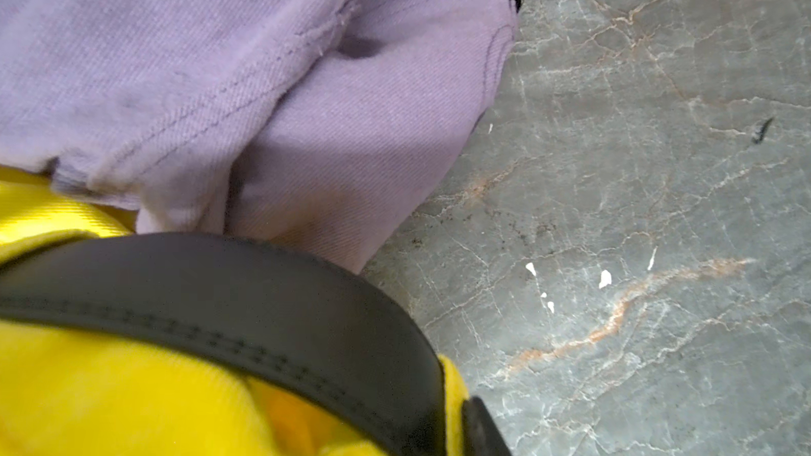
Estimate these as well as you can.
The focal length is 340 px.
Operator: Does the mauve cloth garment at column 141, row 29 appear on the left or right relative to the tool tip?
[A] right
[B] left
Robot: B
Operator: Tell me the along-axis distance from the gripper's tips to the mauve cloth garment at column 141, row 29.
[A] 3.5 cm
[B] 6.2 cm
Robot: B
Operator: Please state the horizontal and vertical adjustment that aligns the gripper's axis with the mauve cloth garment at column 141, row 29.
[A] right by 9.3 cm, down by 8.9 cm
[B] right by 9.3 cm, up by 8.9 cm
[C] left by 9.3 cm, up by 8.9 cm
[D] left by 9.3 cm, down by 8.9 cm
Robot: C
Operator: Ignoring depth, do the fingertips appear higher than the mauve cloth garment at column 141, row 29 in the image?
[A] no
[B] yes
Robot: A
